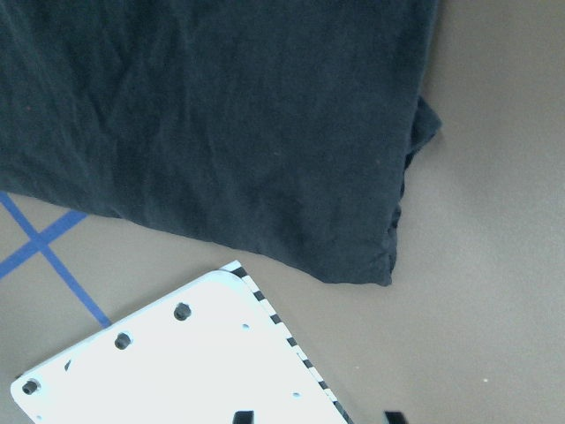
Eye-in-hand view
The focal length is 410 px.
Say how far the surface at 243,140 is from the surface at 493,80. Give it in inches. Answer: Roughly 4.9in.
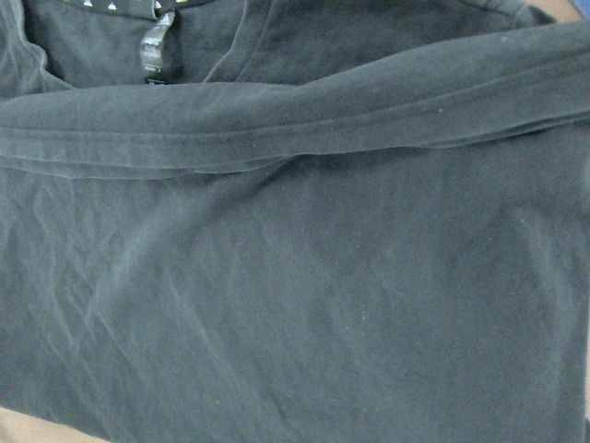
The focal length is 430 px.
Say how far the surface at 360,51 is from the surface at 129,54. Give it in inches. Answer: Roughly 6.2in.
